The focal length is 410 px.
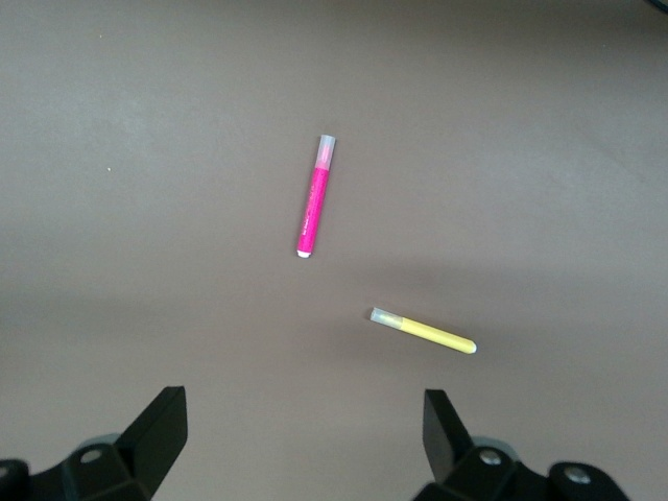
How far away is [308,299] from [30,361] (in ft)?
1.05

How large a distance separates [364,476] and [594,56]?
1.856 ft

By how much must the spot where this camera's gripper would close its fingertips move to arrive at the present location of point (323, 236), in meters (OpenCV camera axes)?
(-0.004, -0.077, 0.292)

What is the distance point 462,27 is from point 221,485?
1.970ft

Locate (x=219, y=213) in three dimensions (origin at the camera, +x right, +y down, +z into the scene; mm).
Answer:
(-128, -42, 443)

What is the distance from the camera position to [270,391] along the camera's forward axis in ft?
1.56

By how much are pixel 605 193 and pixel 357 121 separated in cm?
30.9

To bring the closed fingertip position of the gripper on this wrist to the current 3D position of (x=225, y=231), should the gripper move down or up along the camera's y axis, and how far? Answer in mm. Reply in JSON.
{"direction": "up", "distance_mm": 83}

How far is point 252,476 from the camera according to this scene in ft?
1.61

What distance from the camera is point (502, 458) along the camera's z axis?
0.10 m

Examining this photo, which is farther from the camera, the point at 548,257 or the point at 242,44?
the point at 548,257

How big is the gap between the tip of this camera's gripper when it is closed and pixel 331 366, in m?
0.32

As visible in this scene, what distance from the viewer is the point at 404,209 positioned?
459 millimetres

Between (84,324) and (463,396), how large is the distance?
17.85 inches

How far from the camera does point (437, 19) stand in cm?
43.3

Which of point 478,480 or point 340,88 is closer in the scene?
point 478,480

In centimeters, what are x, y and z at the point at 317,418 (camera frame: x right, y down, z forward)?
(-2.3, 20.0, 48.6)

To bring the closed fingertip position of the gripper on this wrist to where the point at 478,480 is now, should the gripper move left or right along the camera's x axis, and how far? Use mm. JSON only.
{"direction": "right", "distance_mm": 45}

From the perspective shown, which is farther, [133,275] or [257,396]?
[257,396]

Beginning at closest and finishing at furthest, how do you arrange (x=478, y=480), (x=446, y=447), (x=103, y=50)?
(x=478, y=480)
(x=446, y=447)
(x=103, y=50)

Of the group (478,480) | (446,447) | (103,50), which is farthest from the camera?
(103,50)

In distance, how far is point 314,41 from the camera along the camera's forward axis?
426 millimetres

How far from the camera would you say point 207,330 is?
460mm

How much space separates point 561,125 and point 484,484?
1.550 ft

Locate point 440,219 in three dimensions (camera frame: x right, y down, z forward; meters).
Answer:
(0.120, -0.037, 0.464)

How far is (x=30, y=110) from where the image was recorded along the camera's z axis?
1.355ft

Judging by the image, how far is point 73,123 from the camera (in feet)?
1.37
